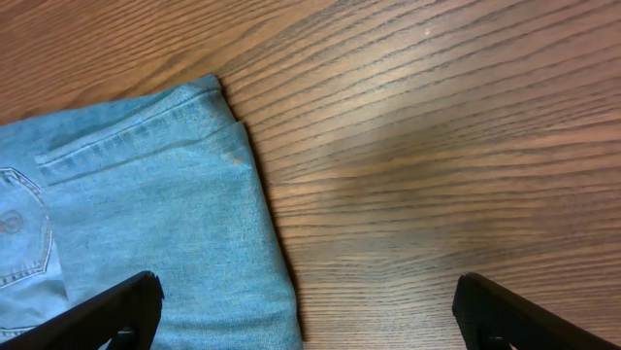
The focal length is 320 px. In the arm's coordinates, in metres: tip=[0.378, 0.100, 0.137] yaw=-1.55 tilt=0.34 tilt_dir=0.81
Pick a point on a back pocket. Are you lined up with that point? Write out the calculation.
Back pocket: pixel (24, 220)
Going straight down, the gripper lands at: (357, 185)
Offset right in the image ≈ -0.345 m
Offset up in the image ≈ -0.059 m
Image right, in the arm's axes = (cos(yaw), sin(yaw)) = (cos(-1.55), sin(-1.55)) = (0.021, -1.000)
Image up, in the arm's axes = (-sin(yaw), cos(yaw)) = (1.000, 0.021)
Move = offset right · image right + offset up · image up = -0.345 · (0.021, -1.000) + (-0.059) · (1.000, 0.021) = (-0.066, 0.344) m
Goal = tip + move = (0.378, 0.100) + (-0.066, 0.344) = (0.312, 0.444) m
Length of the move = √((-0.066)² + 0.344²) = 0.350 m
Lined up (within 0.02 m)? 0.350 ≥ 0.02, so no
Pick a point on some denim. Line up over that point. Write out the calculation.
Denim: pixel (137, 164)
Going straight down, the gripper lands at: (357, 185)
Offset right in the image ≈ -0.186 m
Offset up in the image ≈ 0.009 m
Image right, in the arm's axes = (cos(yaw), sin(yaw)) = (cos(-1.55), sin(-1.55)) = (0.021, -1.000)
Image up, in the arm's axes = (-sin(yaw), cos(yaw)) = (1.000, 0.021)
Move = offset right · image right + offset up · image up = -0.186 · (0.021, -1.000) + 0.009 · (1.000, 0.021) = (0.005, 0.186) m
Goal = tip + move = (0.378, 0.100) + (0.005, 0.186) = (0.383, 0.286) m
Length of the move = √(0.005² + 0.186²) = 0.186 m
Already lined up (within 0.02 m)? 0.186 ≥ 0.02, so no
